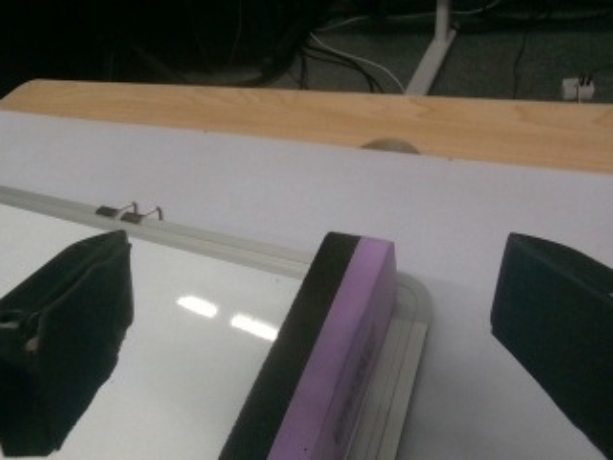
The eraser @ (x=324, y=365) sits 143 millimeters from the camera.
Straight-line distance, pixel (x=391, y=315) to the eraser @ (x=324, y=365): 68 millimeters.
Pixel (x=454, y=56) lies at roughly 1401 millimeters from the camera.
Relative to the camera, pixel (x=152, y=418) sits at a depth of 191 millimeters.
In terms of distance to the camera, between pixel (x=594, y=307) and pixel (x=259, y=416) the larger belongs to pixel (x=259, y=416).
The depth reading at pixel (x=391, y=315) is 201 millimeters.
